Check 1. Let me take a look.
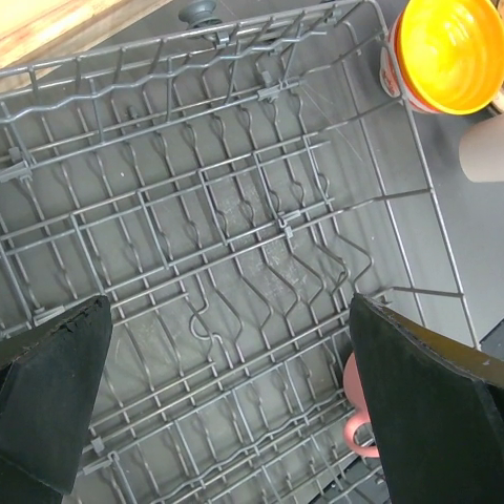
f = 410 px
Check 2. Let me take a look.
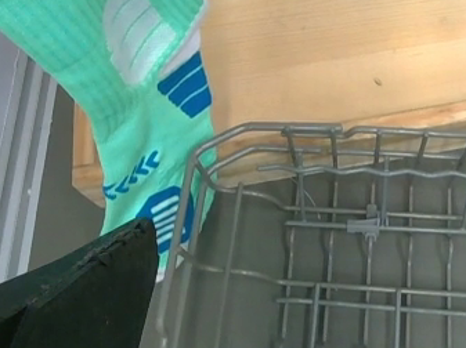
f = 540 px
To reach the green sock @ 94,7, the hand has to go left.
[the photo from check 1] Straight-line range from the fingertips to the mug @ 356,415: 0.318 m.
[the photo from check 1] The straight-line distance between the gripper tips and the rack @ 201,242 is 0.232 m.
